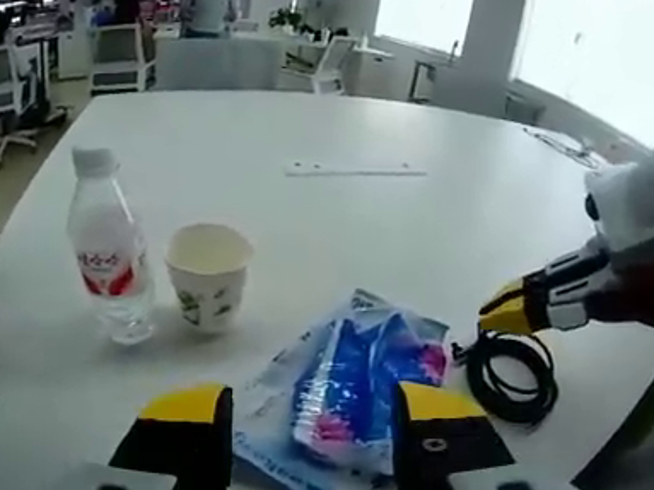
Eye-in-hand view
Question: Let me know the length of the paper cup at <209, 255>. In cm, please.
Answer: 8.8 centimetres

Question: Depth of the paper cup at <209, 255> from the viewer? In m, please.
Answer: 0.302 metres

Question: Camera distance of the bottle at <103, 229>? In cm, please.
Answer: 21.1 centimetres

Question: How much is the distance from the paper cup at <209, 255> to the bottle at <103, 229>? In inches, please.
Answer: 4.2 inches

